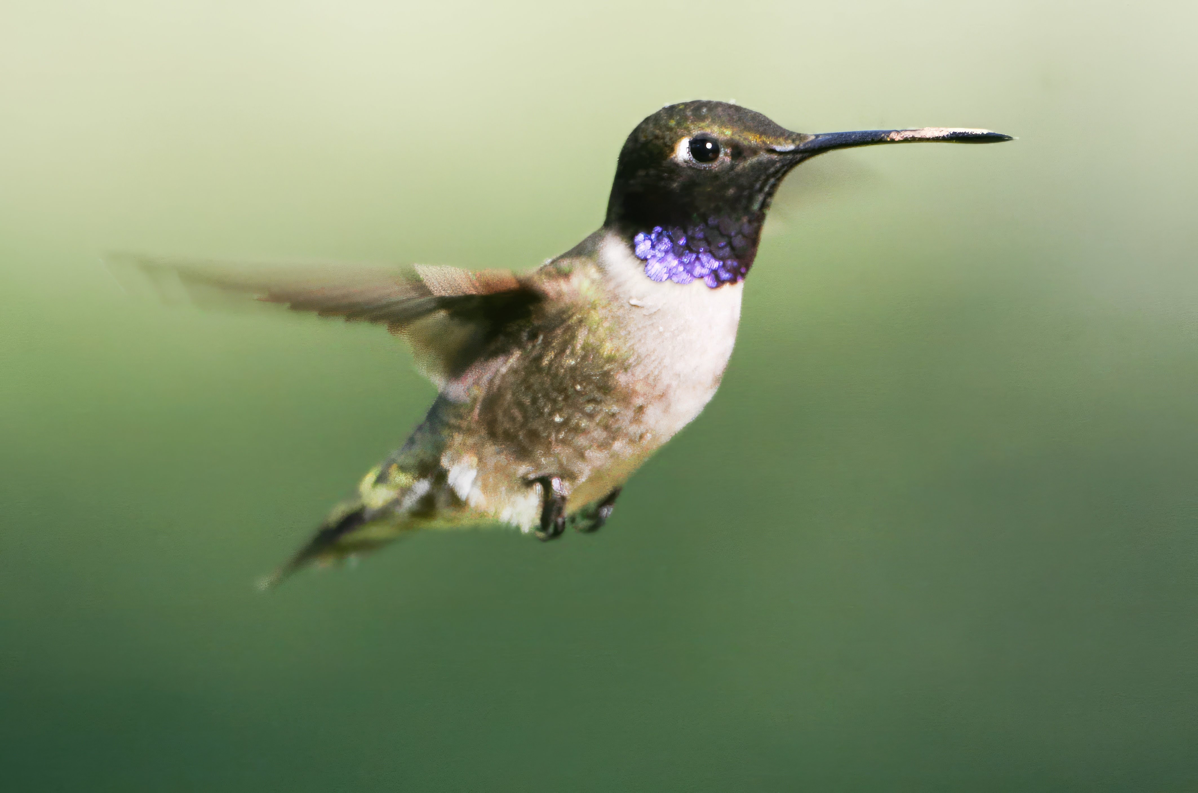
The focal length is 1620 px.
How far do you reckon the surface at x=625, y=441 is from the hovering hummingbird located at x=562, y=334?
Approximately 1.1cm

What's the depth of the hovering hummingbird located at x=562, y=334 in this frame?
Approximately 14.5cm

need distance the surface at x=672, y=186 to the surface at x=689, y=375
Approximately 1.6cm

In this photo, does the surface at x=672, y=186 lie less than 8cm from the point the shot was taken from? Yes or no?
No

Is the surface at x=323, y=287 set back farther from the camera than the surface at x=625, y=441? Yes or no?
No

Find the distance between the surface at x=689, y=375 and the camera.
Approximately 13.7cm

